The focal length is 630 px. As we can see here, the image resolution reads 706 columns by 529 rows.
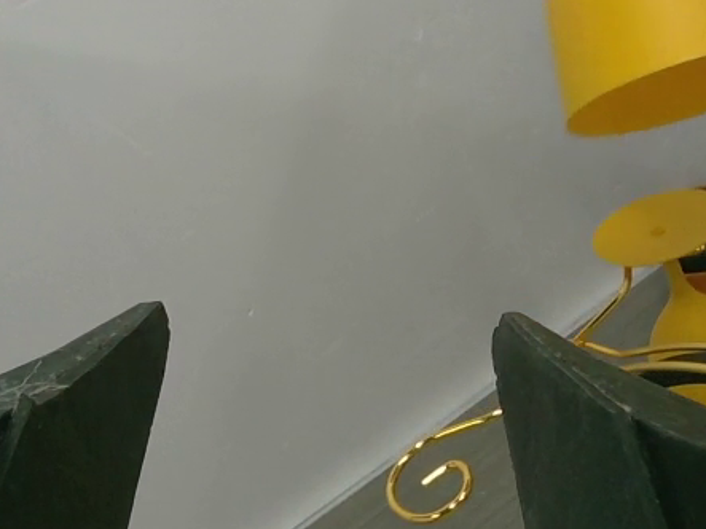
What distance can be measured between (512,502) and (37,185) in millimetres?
505

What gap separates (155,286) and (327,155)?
203 millimetres

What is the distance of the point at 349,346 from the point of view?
66.2 centimetres

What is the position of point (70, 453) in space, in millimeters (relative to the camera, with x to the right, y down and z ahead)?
(-43, 29, 95)

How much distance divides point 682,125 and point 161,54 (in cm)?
59.0

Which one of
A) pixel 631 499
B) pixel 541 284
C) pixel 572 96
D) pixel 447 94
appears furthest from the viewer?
pixel 541 284

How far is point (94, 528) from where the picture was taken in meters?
0.105

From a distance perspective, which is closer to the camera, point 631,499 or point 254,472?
point 631,499

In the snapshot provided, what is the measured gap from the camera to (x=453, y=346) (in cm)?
70.7

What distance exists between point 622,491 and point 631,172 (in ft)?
2.353

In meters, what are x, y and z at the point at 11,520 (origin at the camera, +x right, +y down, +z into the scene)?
(-0.043, 0.032, 0.078)

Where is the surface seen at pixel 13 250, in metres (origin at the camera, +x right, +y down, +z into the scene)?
(-0.292, -0.012, 0.526)

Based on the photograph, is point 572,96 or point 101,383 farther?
point 572,96

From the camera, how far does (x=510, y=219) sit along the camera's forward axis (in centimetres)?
68.8

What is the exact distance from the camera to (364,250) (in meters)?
0.638

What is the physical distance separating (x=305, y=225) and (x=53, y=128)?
239 millimetres

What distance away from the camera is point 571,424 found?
102 mm

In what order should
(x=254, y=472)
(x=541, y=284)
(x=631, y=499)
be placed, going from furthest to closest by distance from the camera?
(x=541, y=284) > (x=254, y=472) > (x=631, y=499)

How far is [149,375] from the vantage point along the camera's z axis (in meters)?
0.135

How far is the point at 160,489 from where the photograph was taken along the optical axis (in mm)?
631

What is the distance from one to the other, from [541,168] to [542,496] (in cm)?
61.0

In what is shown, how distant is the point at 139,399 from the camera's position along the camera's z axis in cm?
12.8

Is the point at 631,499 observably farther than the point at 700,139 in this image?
No
